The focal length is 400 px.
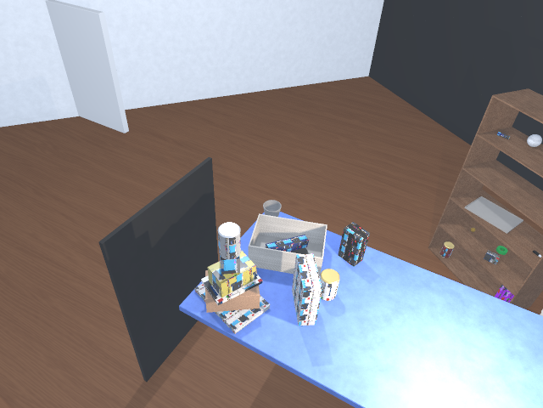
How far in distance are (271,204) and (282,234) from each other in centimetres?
18.0

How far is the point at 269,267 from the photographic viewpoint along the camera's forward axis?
5.426 ft

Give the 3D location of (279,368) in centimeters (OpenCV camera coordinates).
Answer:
(4.7, 95.0, 231.1)

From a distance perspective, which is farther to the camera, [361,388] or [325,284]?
[325,284]

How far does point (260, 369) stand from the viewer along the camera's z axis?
90.64 inches

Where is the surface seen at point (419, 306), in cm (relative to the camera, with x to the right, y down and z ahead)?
(57.6, 39.8, 155.4)

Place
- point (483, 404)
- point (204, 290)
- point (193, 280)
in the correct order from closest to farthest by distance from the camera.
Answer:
point (483, 404)
point (204, 290)
point (193, 280)

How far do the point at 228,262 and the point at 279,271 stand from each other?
362mm

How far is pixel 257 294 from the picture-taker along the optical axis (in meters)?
1.442

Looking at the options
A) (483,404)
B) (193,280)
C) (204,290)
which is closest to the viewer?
(483,404)

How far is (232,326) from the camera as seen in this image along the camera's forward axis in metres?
1.427

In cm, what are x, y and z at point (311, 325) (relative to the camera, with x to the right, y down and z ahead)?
(14.8, 44.7, 146.6)

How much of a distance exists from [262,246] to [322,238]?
0.879ft

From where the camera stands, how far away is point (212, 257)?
7.870 feet

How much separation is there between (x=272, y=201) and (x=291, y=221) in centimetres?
20.0

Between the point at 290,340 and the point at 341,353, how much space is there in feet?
0.594

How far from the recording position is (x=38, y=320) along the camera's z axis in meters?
2.485

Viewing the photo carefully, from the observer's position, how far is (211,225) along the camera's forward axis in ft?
7.381

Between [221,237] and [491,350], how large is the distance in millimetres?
1040

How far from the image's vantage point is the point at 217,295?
1416 millimetres

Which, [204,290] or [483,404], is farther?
[204,290]

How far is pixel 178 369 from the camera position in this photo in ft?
7.484
